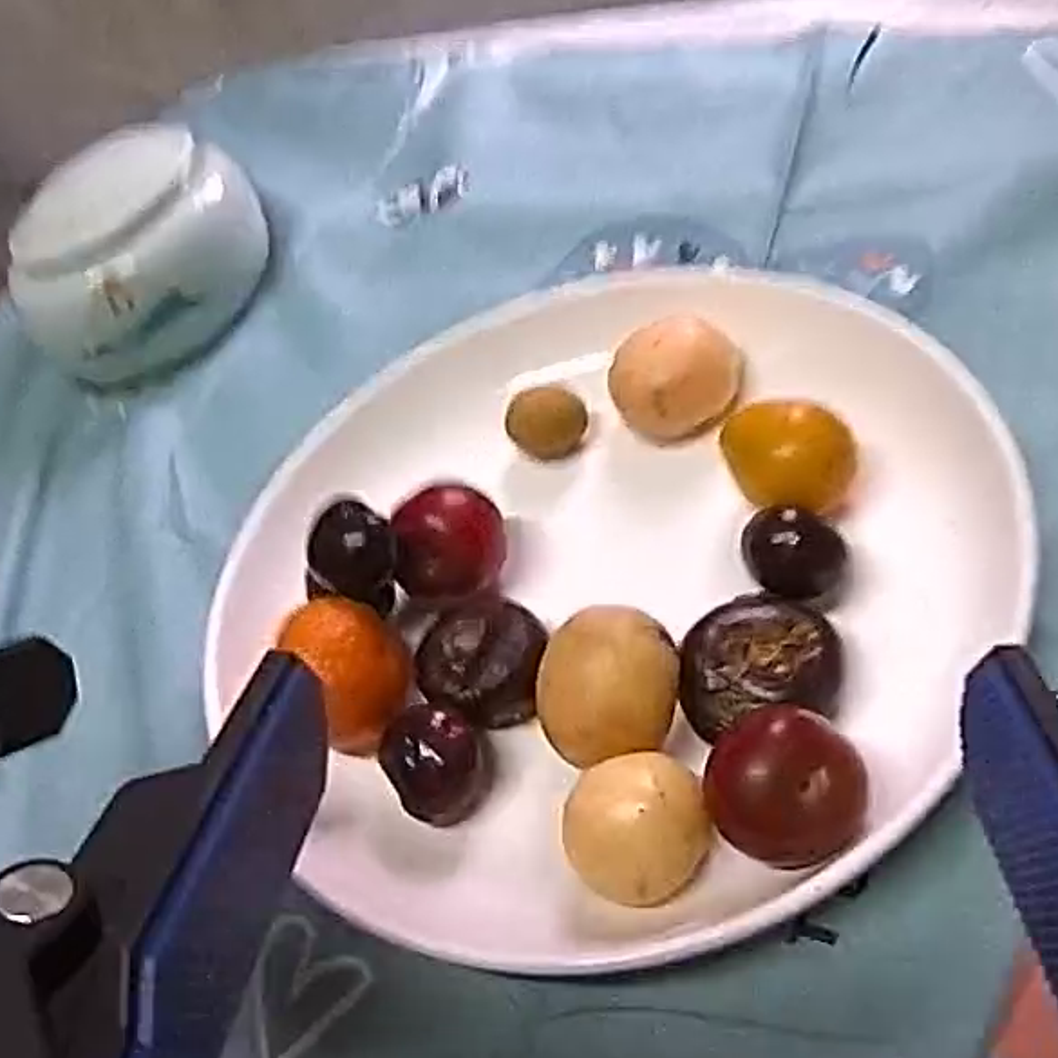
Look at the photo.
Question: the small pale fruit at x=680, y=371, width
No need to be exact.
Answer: 5 centimetres

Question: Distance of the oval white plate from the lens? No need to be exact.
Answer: 37 centimetres

